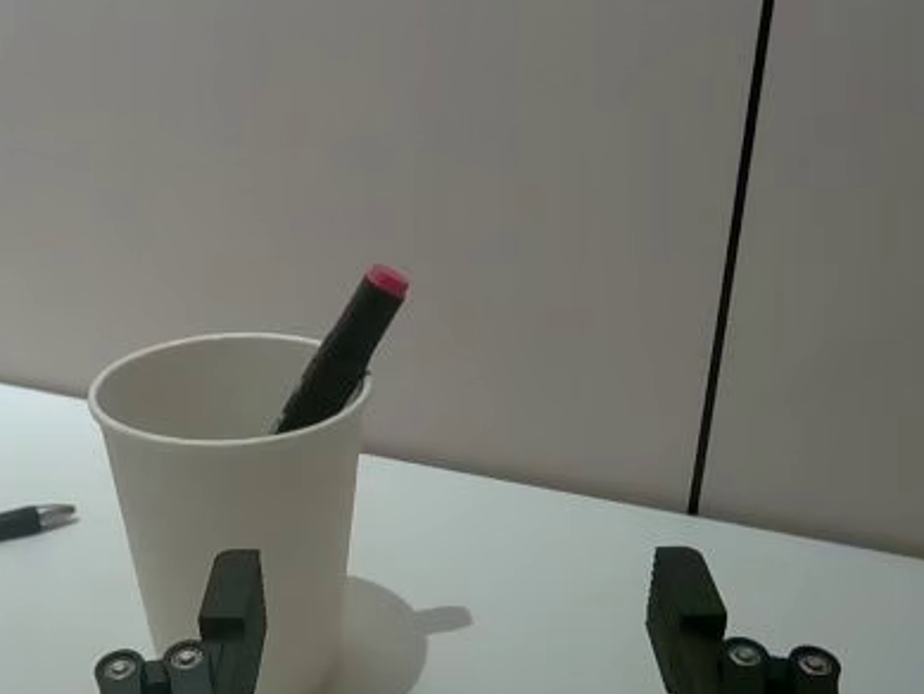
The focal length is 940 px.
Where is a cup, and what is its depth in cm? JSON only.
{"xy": [212, 483], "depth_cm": 25.9}
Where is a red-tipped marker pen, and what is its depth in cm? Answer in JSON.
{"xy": [333, 376], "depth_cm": 29.4}
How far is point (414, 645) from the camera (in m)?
0.352
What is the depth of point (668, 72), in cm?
37.5
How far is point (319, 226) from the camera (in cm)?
45.9
